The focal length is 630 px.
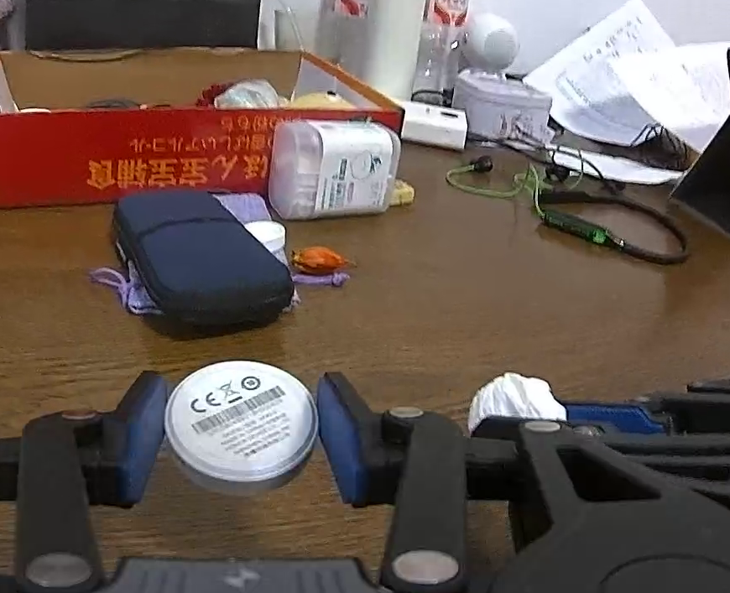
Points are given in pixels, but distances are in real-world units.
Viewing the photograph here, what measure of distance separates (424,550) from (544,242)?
44.3 centimetres

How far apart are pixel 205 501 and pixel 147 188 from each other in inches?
10.58

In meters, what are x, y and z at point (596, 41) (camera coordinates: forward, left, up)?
(0.878, -0.377, 0.381)

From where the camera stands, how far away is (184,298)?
29.0 cm

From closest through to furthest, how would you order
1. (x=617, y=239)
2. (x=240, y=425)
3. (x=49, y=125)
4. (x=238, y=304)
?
(x=240, y=425) → (x=238, y=304) → (x=49, y=125) → (x=617, y=239)

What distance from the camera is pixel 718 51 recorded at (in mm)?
793

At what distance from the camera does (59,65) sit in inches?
21.32

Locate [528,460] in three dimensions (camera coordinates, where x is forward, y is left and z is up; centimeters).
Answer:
(9.5, -2.6, -2.6)

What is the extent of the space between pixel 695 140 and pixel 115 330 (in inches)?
26.90

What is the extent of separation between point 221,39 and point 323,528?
22.34 inches

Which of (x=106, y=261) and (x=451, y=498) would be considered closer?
(x=451, y=498)

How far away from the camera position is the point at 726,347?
0.39 metres

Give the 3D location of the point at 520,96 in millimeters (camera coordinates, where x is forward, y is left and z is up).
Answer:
(672, -183, 221)

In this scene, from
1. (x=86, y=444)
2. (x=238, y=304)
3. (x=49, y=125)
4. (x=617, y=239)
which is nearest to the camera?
(x=86, y=444)

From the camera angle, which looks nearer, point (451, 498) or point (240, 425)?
point (451, 498)

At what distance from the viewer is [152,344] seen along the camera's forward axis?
30.0 centimetres

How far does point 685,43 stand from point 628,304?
0.83 metres

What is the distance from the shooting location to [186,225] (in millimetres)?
339

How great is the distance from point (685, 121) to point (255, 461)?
30.20 inches

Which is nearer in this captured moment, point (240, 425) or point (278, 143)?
point (240, 425)

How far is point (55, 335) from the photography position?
28.8 cm

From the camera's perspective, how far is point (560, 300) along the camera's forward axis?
409mm

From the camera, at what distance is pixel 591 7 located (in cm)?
88.3
